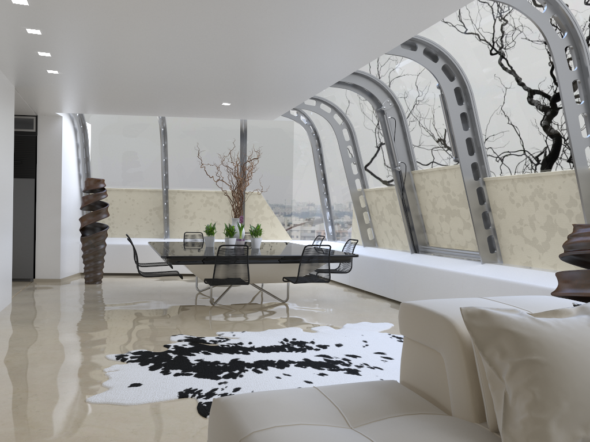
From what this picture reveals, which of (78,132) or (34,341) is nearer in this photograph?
(34,341)

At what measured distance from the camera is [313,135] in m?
10.2

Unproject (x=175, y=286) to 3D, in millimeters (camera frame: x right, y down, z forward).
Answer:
(-2026, 1118, 8657)

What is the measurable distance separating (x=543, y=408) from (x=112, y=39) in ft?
15.6

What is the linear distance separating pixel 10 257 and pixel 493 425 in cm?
665

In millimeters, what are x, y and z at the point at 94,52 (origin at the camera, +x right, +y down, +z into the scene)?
(-2078, -1750, 5288)

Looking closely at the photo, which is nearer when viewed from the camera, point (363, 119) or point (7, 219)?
point (7, 219)

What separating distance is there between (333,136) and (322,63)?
407 centimetres

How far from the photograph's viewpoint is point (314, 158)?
399 inches

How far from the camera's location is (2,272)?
20.7ft

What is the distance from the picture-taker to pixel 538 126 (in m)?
5.10

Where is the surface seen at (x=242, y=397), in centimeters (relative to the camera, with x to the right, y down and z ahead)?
(-22, 73, 212)

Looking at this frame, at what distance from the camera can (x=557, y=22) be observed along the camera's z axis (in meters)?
4.45

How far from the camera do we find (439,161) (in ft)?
22.2

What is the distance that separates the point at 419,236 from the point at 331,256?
1.67 metres

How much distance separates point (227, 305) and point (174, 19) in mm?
3903

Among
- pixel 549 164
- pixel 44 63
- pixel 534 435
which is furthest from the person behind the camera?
pixel 44 63

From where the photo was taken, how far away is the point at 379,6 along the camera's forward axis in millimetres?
3993

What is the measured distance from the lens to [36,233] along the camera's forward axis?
891cm

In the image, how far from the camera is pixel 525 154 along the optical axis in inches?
211

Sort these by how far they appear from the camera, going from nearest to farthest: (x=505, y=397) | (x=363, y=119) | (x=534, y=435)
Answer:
1. (x=534, y=435)
2. (x=505, y=397)
3. (x=363, y=119)

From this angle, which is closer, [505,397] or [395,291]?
[505,397]

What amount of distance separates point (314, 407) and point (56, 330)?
4.19 metres
